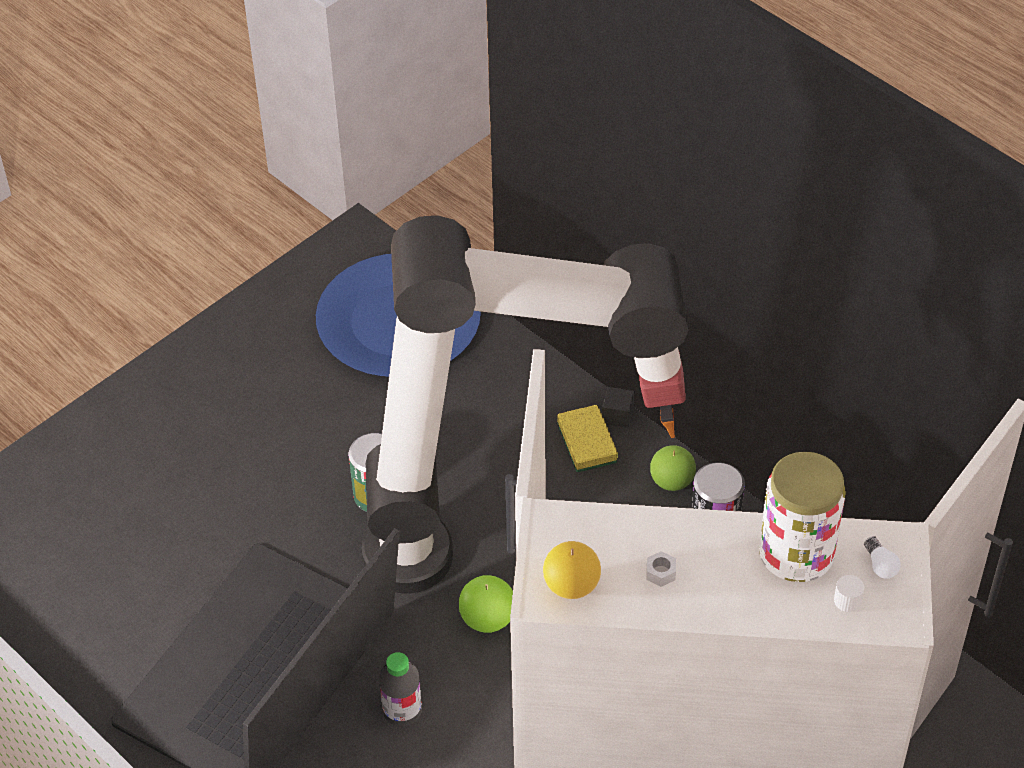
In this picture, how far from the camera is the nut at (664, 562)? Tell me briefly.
Close to 241 cm.
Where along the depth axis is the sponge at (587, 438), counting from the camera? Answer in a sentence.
That's 329 cm.
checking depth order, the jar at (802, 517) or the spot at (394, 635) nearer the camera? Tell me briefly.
Closer: the jar at (802, 517)
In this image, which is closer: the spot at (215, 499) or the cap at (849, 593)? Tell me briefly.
The cap at (849, 593), I think.
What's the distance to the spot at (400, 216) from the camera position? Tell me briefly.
About 451 cm from the camera.
